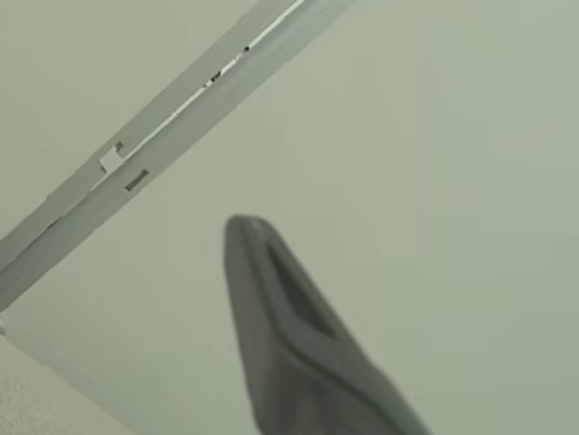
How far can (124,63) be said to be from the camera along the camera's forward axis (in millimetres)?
753

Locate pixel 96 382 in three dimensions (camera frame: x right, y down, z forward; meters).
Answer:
(-0.243, 0.216, 0.928)

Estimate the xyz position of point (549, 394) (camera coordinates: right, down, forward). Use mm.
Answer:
(362, 257, 1235)

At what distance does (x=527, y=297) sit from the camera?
1.127 m

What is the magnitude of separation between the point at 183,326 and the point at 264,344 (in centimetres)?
86.8

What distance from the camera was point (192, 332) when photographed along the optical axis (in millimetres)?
950

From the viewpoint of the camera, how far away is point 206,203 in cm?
87.1

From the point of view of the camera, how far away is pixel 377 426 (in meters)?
0.080

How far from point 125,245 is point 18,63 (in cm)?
25.8

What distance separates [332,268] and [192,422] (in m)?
0.284

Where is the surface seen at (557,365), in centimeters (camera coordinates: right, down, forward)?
(36.5, 21.1, 121.3)

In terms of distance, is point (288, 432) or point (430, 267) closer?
point (288, 432)

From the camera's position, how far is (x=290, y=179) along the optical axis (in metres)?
0.902

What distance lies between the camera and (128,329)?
35.88 inches

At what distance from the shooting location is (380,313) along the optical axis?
3.433 feet

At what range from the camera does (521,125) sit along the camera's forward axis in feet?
3.246

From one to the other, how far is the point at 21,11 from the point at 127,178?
22.6 cm

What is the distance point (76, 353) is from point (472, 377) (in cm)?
57.2

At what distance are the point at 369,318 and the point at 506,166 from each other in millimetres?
250
